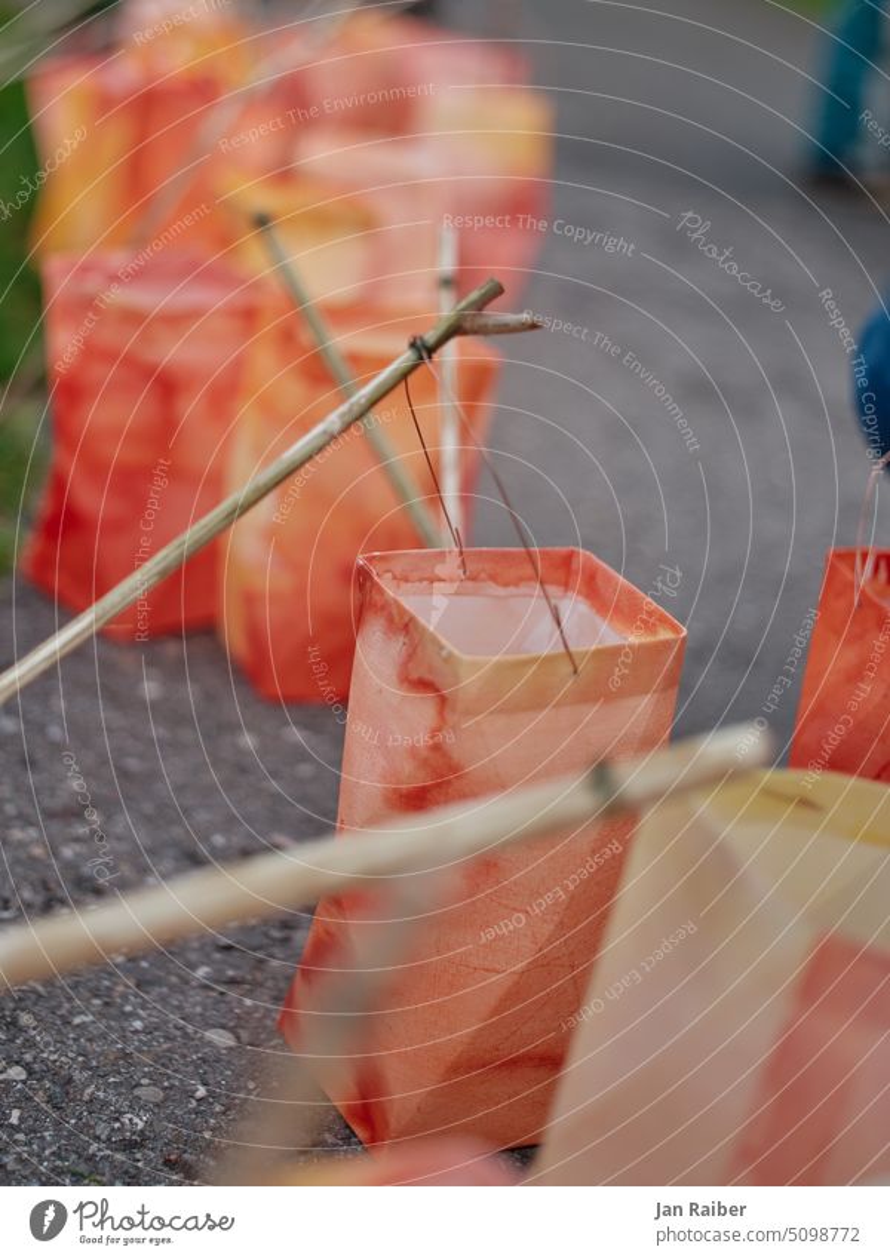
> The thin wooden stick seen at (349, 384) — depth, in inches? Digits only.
50
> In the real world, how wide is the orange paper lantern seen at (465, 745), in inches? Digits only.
5
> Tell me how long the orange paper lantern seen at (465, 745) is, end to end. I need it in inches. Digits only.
10
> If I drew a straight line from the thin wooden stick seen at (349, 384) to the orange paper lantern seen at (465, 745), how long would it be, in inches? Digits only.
13
